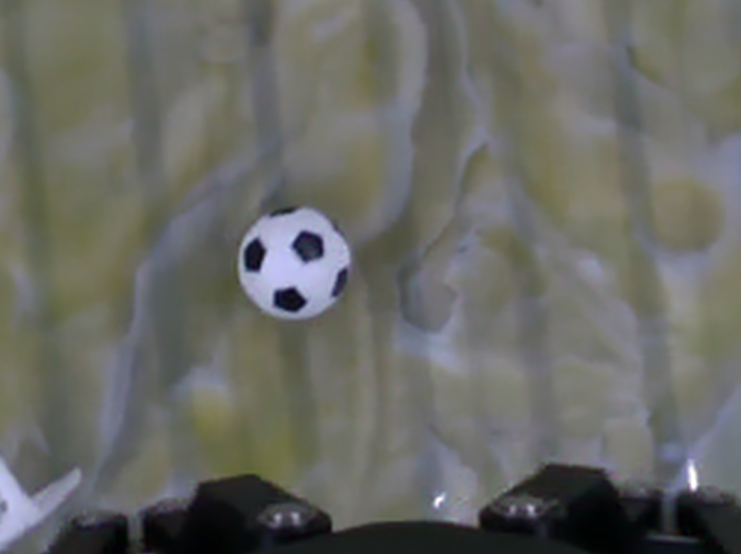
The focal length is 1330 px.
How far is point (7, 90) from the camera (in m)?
0.444
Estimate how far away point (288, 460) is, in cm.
44.7
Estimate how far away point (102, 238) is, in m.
0.445
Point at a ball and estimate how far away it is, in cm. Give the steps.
Position in the image: (294, 250)
Opposite edges: (255, 224), (333, 301)
Size in the image = √((333 - 255)² + (301 - 224)²) = 110 px
True size ≈ 3.4 cm
Distance from the camera = focal length × true size / size in the image = 1330 × 3.4 / 110 = 41.1 cm
